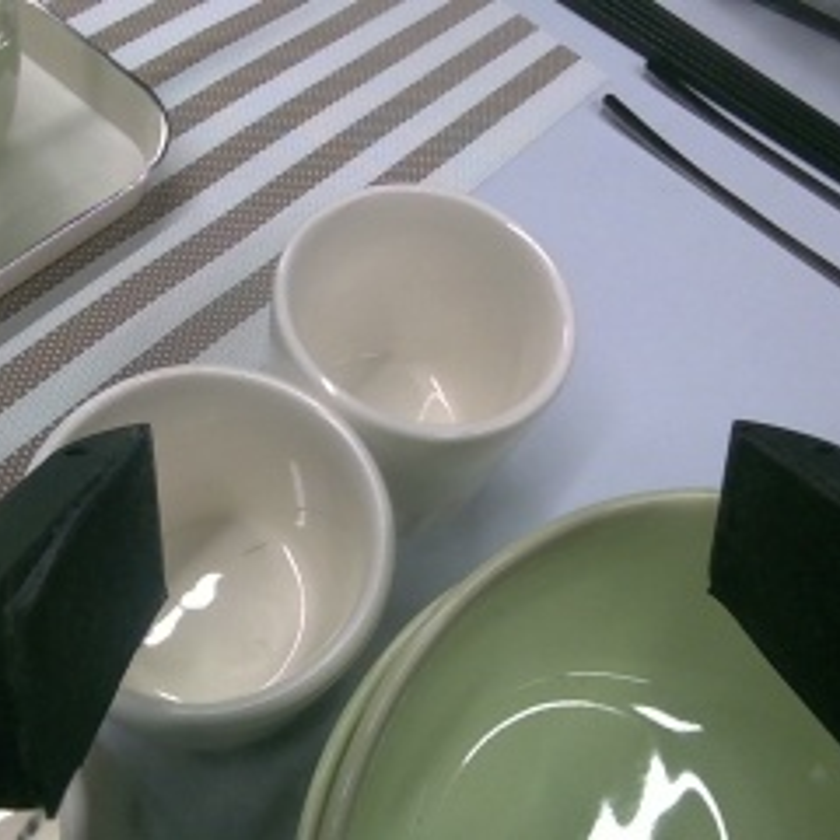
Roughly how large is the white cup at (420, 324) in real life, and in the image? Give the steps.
True size ≈ 6.3 cm
Opposite edges: (331, 209), (513, 444)
Size in the image = √((513 - 331)² + (444 - 209)²) = 297 px
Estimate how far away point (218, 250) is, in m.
0.23
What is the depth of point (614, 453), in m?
0.23
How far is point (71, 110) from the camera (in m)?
0.25
